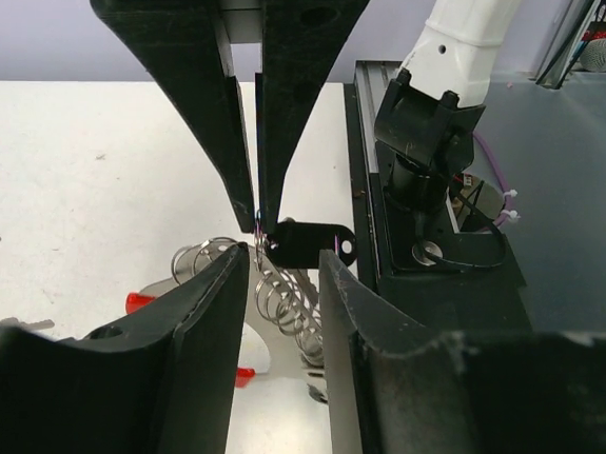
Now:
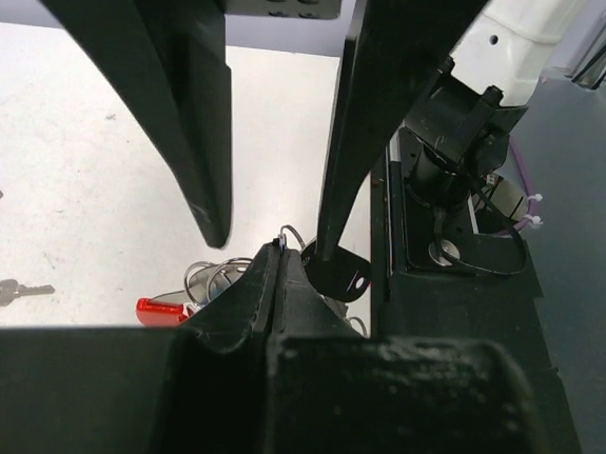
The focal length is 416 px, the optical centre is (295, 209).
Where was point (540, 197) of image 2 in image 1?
[514, 192]
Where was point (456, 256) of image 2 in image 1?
[439, 255]
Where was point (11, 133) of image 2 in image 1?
[6, 181]
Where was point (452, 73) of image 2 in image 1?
[410, 83]
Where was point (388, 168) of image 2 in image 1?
[368, 179]
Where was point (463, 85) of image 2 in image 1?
[421, 94]
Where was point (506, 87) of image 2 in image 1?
[460, 90]
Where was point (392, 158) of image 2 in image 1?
[371, 170]
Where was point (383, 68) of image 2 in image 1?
moved
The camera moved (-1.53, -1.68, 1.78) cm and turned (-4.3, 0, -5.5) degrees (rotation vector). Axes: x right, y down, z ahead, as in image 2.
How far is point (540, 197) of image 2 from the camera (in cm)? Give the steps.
Match in image 1: (514, 192)
Lens distortion: small
With the camera's turn undone = (514, 192) rotated by (4.3, 0, 5.5) degrees = (517, 182)
Parallax in x = 517 - 540 = -23 px
Pixels from centre = 517 - 295 = 222 px
Depth = (focal length * move right - pixels from centre * move ahead) / parallax = (416 * (-1.53) - 222 * 1.78) / (-23) = (-636.48 - 395.16) / (-23) = -1031.64 / (-23) = 44.9 cm
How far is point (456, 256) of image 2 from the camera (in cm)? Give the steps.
Match in image 1: (439, 255)
Lens distortion: small
With the camera's turn undone = (439, 255) rotated by (4.3, 0, 5.5) degrees = (434, 237)
Parallax in x = 434 - 456 = -22 px
Pixels from centre = 434 - 295 = 139 px
Depth = (focal length * move right - pixels from centre * move ahead) / parallax = (416 * (-1.53) - 139 * 1.78) / (-22) = (-636.48 - 247.42) / (-22) = -883.9 / (-22) = 40.2 cm
